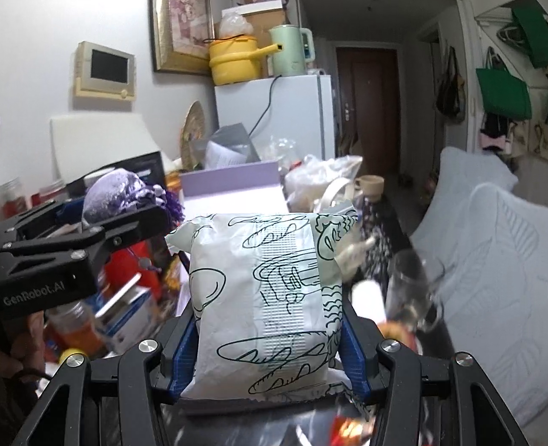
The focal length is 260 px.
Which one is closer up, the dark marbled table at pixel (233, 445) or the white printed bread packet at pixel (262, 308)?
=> the white printed bread packet
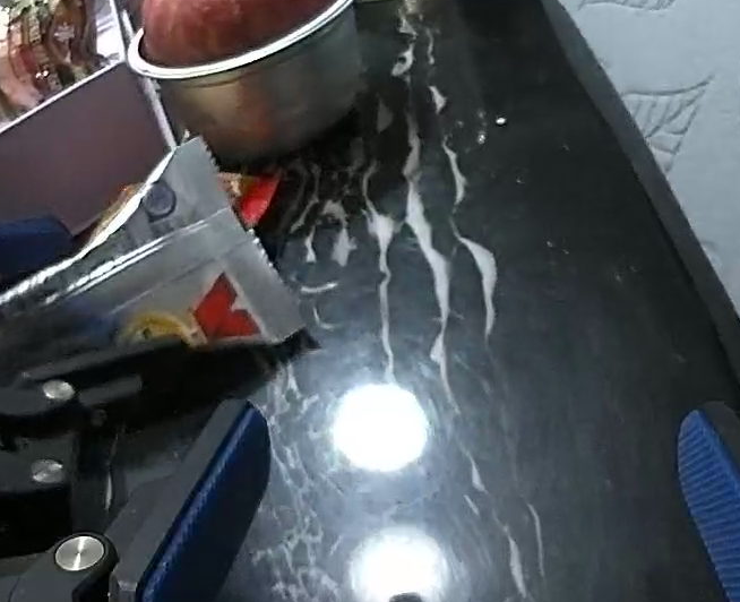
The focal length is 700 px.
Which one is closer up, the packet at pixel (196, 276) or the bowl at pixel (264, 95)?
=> the packet
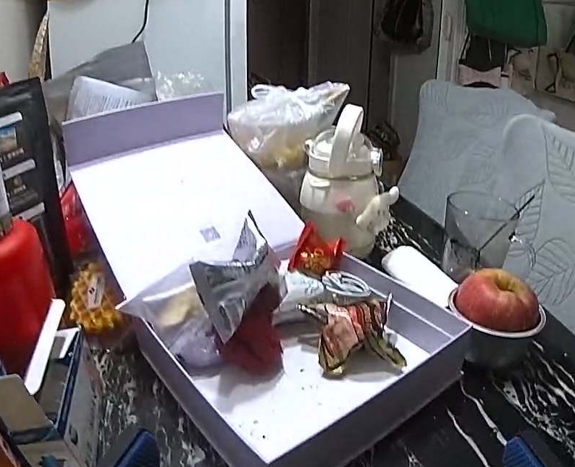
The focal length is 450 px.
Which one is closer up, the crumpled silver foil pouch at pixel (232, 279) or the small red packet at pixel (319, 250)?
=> the crumpled silver foil pouch
